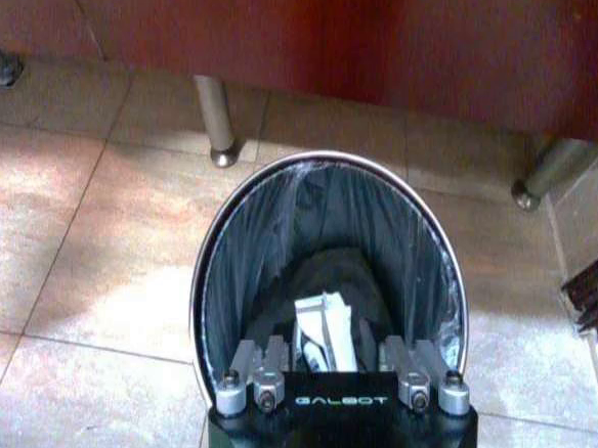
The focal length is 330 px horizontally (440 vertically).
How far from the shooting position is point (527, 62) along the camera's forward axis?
398 millimetres

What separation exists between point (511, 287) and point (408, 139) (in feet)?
0.959

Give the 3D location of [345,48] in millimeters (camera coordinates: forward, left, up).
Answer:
(424, -59, 168)

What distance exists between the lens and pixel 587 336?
0.532 m

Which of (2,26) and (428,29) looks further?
(2,26)

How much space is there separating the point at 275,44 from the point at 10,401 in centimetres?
53.5

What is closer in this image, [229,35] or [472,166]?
[229,35]

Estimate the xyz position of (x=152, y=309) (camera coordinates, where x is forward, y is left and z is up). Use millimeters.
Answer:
(551, 239, -105)

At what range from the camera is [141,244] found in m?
0.598

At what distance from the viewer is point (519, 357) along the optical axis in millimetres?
525

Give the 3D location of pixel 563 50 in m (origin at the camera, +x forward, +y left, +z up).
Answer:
(0.381, -0.314, 0.155)

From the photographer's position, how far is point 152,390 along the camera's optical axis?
50.1 cm

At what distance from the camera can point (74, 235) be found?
23.69 inches

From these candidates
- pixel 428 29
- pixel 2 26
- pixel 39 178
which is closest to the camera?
pixel 428 29

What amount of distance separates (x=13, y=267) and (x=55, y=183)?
0.133 metres

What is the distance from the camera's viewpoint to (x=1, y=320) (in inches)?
21.31

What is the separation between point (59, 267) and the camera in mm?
578

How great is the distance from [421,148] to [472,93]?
0.841ft

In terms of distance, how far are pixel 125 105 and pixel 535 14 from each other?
730mm

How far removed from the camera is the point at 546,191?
607 millimetres

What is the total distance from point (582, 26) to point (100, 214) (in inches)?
29.27

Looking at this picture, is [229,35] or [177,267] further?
[177,267]

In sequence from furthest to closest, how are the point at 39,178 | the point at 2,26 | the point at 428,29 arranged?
1. the point at 39,178
2. the point at 2,26
3. the point at 428,29
